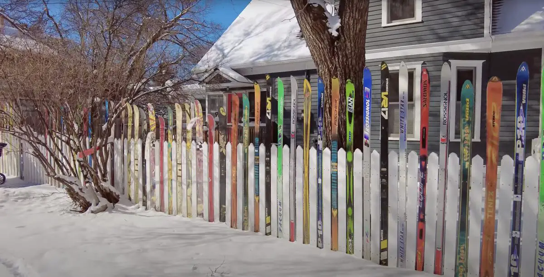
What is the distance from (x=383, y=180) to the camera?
9.29 ft

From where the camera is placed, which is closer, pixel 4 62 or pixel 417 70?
pixel 4 62

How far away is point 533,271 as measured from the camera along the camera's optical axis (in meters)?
2.37

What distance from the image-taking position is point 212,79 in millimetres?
11234

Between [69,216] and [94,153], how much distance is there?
2.75 ft

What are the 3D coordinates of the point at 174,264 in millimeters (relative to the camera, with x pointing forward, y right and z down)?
(2844, -803, 1040)

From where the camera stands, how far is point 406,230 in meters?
2.75

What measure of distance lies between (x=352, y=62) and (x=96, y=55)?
4594mm

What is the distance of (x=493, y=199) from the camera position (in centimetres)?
246

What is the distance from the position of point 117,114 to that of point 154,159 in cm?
89

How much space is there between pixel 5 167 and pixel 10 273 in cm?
667

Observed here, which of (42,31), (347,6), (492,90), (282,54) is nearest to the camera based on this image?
(492,90)

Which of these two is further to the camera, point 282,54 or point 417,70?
point 282,54

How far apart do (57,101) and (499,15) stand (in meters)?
9.01

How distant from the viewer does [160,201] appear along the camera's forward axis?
14.9 ft

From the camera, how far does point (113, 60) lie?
5.40 metres

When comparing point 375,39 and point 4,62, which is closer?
point 4,62

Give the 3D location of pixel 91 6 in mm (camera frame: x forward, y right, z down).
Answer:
(9906, -5173, -3777)

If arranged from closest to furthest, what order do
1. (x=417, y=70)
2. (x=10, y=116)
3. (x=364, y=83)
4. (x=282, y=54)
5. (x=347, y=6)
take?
(x=364, y=83) → (x=347, y=6) → (x=10, y=116) → (x=417, y=70) → (x=282, y=54)

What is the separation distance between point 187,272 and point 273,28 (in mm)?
10504

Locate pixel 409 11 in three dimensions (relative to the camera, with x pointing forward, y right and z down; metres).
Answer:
(8.87, 3.51, -3.25)

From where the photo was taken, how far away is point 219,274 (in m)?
2.65

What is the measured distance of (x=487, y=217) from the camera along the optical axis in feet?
8.11
